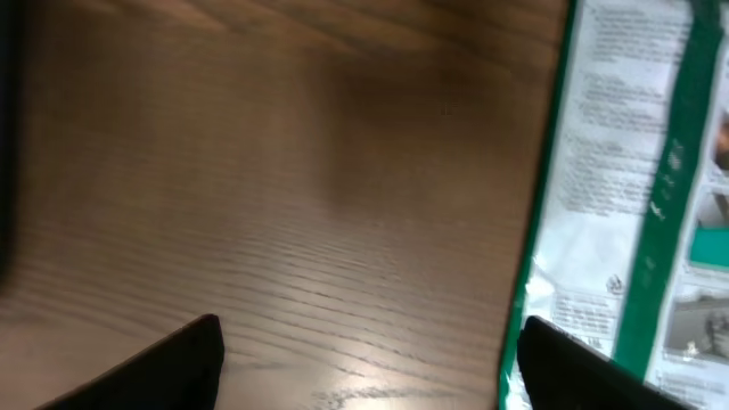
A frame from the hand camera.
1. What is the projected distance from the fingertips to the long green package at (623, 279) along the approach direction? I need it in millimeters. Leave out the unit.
85
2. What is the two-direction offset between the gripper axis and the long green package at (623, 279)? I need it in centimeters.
right: 13.5 and down: 4.7
